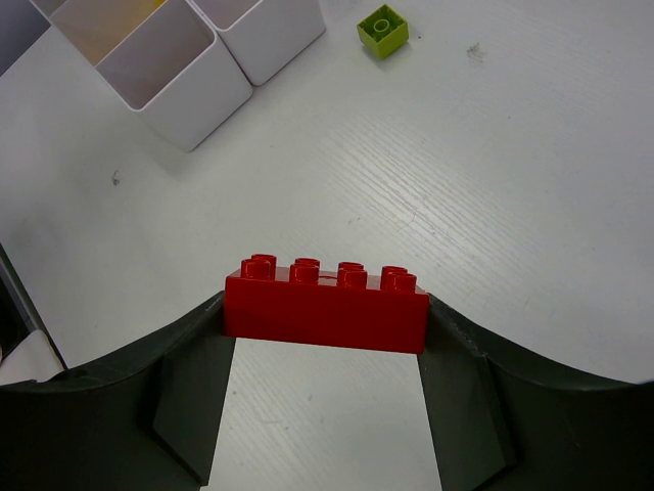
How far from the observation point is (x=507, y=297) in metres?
0.269

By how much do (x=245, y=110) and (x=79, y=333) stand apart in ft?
0.834

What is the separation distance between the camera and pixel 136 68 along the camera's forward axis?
34.0 cm

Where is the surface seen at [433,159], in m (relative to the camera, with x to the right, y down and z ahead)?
(0.086, -0.066, 0.314)

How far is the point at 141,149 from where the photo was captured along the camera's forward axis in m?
0.406

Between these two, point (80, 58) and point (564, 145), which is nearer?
point (564, 145)

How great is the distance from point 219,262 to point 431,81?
0.768 ft

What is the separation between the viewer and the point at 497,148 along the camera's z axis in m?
0.302

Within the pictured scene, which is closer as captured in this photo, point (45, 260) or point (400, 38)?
point (400, 38)

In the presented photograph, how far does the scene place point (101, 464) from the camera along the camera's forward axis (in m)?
0.063

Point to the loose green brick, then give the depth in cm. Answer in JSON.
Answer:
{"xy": [384, 29], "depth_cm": 34.9}

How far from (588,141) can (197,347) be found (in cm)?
30.3

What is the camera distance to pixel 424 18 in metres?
0.357

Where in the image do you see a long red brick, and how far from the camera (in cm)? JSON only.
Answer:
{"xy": [325, 308], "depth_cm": 12.5}

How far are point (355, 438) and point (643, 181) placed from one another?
0.259 meters

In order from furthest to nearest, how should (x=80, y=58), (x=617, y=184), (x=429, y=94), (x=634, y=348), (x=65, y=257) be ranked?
(x=80, y=58) → (x=65, y=257) → (x=429, y=94) → (x=617, y=184) → (x=634, y=348)

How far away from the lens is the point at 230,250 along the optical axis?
340 mm

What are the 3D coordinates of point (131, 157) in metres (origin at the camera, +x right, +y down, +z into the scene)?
(-0.195, -0.088, 0.406)

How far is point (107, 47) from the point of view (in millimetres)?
362
